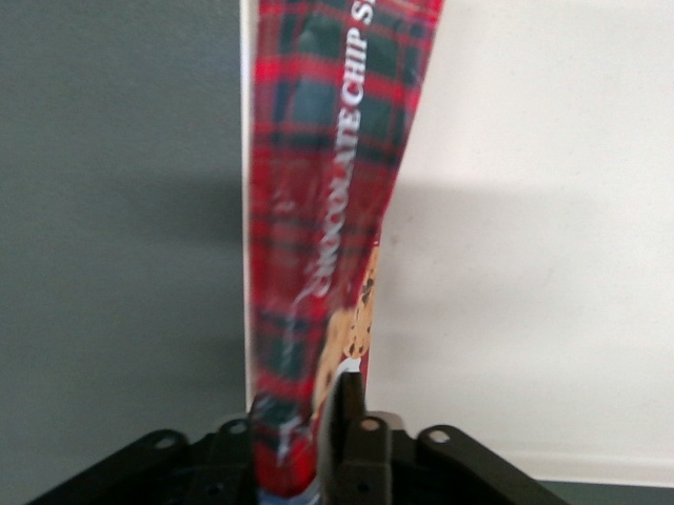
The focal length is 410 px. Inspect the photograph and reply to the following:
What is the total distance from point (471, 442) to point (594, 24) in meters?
0.174

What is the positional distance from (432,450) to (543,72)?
0.534ft

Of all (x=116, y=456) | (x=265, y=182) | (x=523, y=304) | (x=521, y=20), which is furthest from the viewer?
(x=523, y=304)

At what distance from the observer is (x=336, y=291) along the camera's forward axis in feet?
0.310

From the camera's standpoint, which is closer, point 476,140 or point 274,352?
point 274,352

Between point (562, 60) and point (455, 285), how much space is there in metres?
0.112

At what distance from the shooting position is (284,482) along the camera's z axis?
0.091 meters

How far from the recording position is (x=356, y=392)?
138 millimetres

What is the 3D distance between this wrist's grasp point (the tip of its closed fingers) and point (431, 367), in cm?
9.4

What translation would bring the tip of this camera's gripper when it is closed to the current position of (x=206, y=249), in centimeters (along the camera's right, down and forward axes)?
(-5.6, -5.7, 4.5)

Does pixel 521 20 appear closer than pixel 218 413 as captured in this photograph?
Yes

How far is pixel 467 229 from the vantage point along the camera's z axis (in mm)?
202

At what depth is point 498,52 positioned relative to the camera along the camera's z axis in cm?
17.4

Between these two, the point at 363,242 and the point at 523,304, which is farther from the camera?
the point at 523,304

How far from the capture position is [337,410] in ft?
0.411

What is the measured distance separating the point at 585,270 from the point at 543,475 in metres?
0.141

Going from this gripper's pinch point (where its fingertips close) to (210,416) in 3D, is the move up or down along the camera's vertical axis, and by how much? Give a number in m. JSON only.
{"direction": "down", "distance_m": 0.044}

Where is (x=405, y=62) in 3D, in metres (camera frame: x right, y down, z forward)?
(0.015, -0.045, 0.093)

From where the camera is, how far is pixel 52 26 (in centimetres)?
17.4

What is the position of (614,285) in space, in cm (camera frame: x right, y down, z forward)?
(14.3, 1.4, 21.1)

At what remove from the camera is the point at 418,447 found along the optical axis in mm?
108

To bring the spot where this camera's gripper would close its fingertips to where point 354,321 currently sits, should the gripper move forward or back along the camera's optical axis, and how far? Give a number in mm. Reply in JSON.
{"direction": "back", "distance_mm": 28}

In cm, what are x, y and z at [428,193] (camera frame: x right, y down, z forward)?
(4.2, -3.1, 19.6)

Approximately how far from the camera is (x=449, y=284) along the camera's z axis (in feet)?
0.699

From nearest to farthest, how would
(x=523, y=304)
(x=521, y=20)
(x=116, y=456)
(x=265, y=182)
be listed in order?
(x=265, y=182)
(x=116, y=456)
(x=521, y=20)
(x=523, y=304)

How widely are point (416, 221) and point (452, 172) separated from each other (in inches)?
1.13

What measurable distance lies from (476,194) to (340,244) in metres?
0.127
